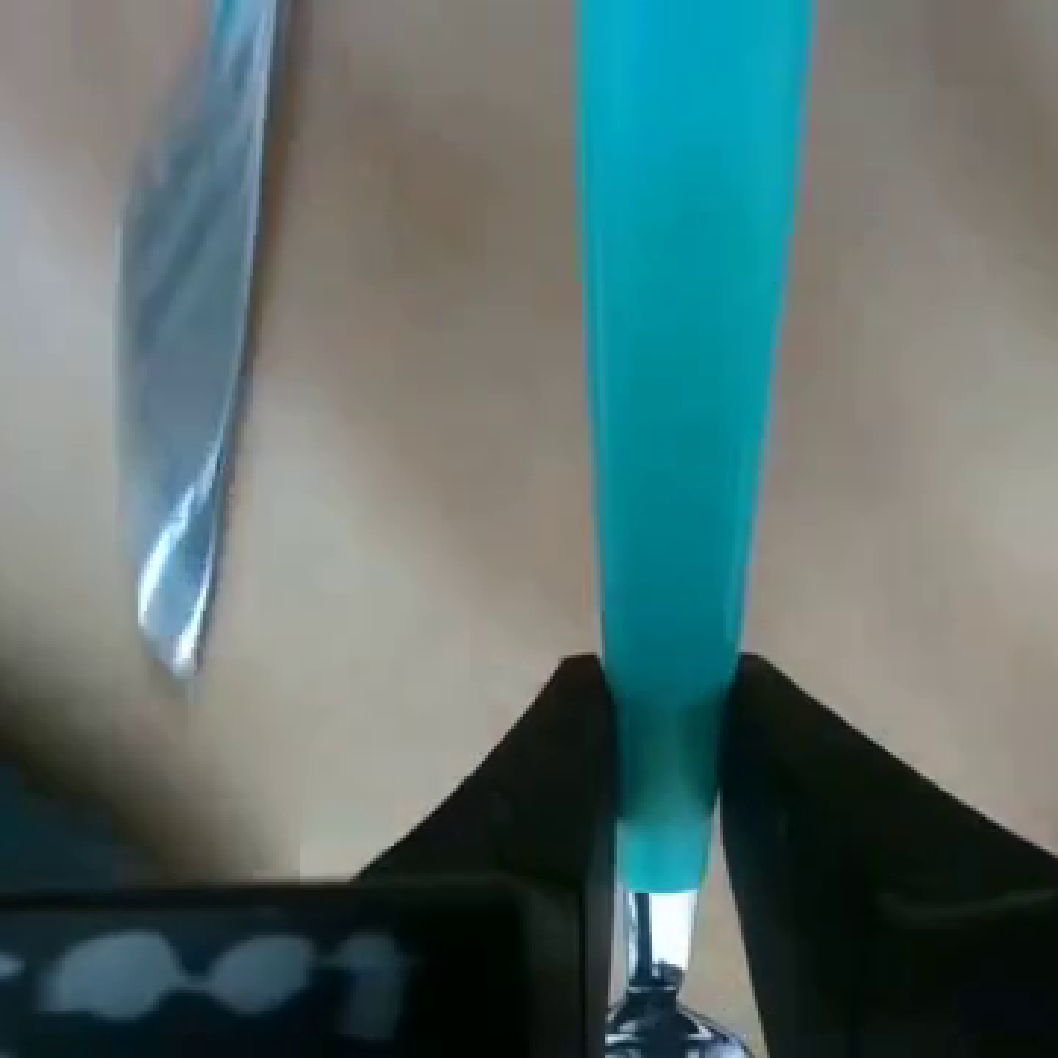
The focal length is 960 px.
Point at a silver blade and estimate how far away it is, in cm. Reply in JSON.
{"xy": [195, 324], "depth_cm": 13.2}
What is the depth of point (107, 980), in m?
0.035
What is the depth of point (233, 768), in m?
0.182
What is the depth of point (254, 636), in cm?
16.3
